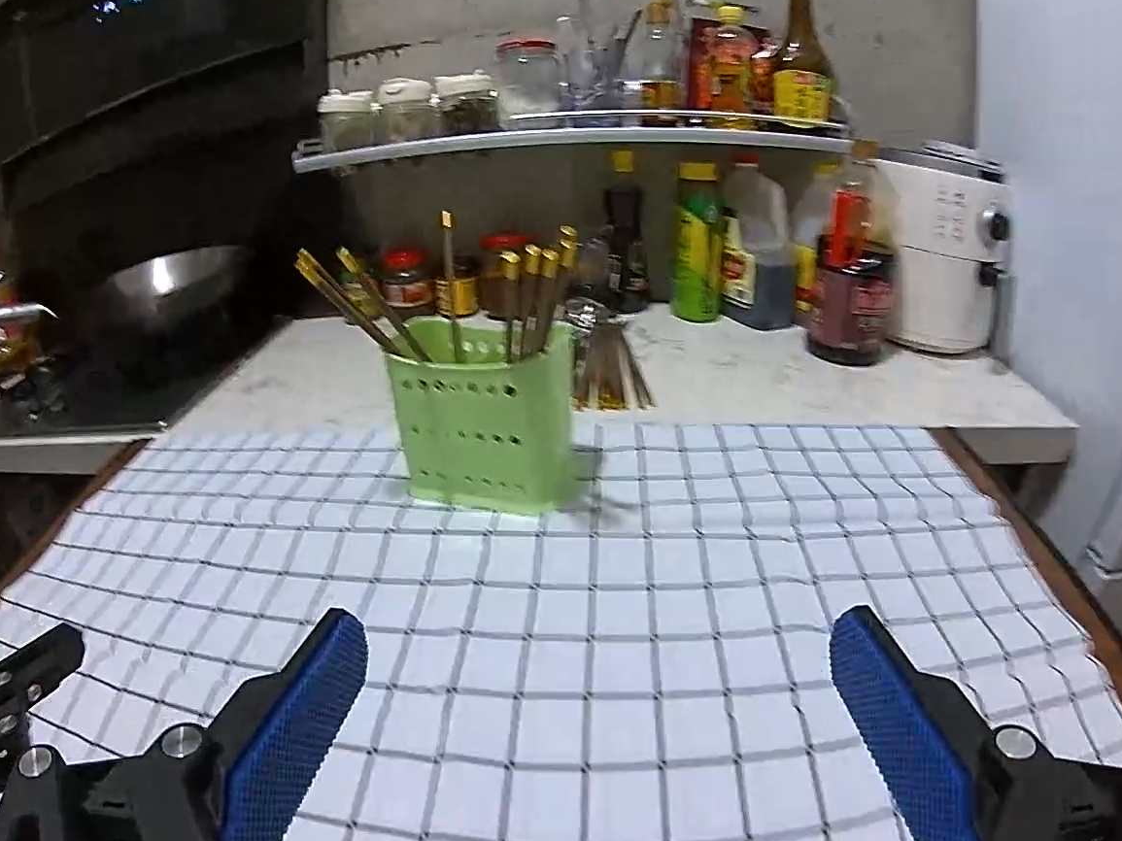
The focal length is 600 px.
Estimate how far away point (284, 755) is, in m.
0.073
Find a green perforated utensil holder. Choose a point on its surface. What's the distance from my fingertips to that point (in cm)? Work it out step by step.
Where the fingertips would meet: pixel (601, 614), depth ~ 12.9 cm
Green perforated utensil holder: pixel (482, 428), depth ~ 44.5 cm
Ahead = object depth - fingertip depth = 44.5 - 12.9 = 31.6 cm
Right of the fingertips ~ -8.7 cm
Down from the fingertips ~ -5.3 cm
Straight-line distance = sqrt(ahead**2 + right**2 + down**2) = sqrt(31.6**2 + (-8.7)**2 + (-5.3)**2) = 33.2 cm
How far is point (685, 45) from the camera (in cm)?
71.0
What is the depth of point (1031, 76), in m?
0.570
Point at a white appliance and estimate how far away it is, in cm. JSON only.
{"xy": [952, 196], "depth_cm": 64.4}
